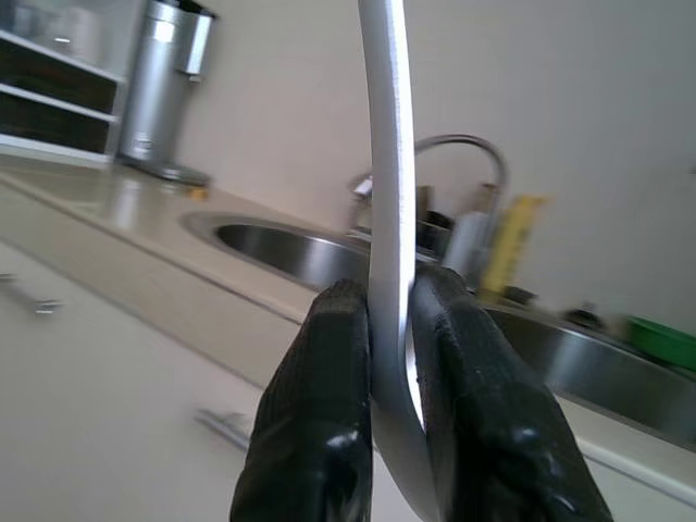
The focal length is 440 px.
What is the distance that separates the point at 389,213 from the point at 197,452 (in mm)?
425

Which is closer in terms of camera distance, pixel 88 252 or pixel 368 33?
pixel 368 33

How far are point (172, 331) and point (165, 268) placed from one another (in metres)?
0.06

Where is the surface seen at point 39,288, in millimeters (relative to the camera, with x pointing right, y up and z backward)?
(-369, -40, -529)

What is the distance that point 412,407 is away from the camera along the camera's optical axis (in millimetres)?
81

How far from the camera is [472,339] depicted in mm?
66

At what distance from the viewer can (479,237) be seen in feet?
2.64

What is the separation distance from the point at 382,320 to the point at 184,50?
3.692 feet

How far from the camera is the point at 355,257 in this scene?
0.86m

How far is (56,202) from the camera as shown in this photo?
518 millimetres

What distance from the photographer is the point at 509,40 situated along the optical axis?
0.85 m

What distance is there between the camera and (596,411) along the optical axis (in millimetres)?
354

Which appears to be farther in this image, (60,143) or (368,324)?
(60,143)

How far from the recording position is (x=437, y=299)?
0.08 meters

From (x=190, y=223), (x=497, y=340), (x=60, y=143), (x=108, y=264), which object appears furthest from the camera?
(x=60, y=143)

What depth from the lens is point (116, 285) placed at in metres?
0.47

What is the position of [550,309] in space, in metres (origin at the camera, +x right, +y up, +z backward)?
(0.378, -0.100, -0.820)

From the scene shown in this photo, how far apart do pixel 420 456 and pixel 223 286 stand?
34.6 cm

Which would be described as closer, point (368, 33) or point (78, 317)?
point (368, 33)

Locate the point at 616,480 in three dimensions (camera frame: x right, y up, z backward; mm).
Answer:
(172, -144, -283)

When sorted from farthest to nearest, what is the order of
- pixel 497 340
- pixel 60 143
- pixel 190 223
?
pixel 60 143, pixel 190 223, pixel 497 340

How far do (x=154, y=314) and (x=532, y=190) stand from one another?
689 mm

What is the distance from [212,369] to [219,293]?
0.07 meters
